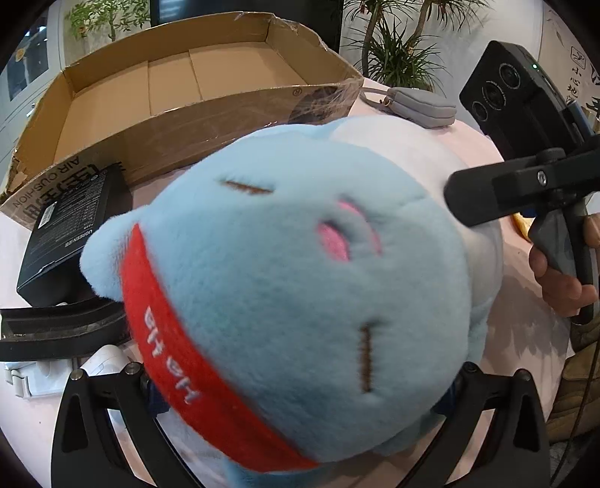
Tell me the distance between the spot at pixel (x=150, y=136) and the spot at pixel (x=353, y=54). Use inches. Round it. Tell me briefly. 67 in or so.
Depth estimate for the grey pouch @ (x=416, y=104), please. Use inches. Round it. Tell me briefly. The camera is 12 in from the grey pouch @ (x=416, y=104).
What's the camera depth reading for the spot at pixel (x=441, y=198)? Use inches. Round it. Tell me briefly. 3 in or so.
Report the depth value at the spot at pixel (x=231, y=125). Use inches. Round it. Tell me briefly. Its depth is about 7 in.
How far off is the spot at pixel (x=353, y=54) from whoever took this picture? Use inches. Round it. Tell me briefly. Close to 46 in.
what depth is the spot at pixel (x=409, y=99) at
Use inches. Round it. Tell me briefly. 13 in or so.
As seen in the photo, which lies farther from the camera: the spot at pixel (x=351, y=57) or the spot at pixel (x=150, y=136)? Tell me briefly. I think the spot at pixel (x=351, y=57).
